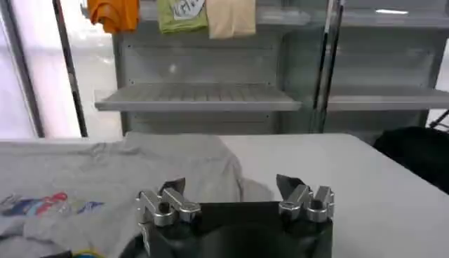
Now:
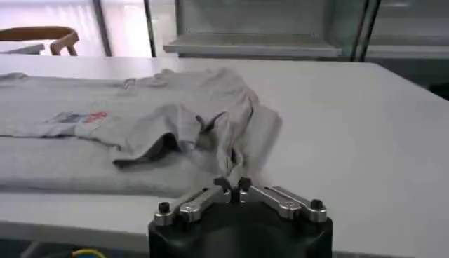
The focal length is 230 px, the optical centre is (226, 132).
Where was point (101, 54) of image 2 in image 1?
[25, 106]
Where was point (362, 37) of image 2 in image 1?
[321, 91]
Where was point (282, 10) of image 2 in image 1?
[234, 60]
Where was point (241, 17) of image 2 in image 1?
[192, 67]
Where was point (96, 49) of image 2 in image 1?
[19, 101]
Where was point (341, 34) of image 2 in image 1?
[297, 85]
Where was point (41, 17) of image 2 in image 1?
out of view
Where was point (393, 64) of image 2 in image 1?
[347, 110]
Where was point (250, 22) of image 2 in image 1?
[201, 71]
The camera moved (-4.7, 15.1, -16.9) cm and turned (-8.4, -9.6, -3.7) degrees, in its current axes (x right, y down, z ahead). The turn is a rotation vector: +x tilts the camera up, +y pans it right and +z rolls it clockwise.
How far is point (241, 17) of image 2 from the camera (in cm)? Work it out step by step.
Same point in image 1: (192, 67)
Lens distortion: small
With the camera's turn undone = (192, 67) rotated by (8.4, 9.6, 3.7) degrees = (236, 29)
Parallax in y = 29 − 17 = 12 px
Pixels from centre = 29 − 132 = -103 px
Depth = (focal length × move down − pixels from centre × move ahead) ÷ parallax = (230 × 15.1 − (-103) × (-16.9)) ÷ 12 = (3473 − 1740.7) ÷ 12 = 1732.3 ÷ 12 = 144.4 cm
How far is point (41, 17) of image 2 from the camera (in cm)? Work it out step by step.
Same point in image 1: out of view, so can't triangulate
Depth by eye ≈ 177.3 cm
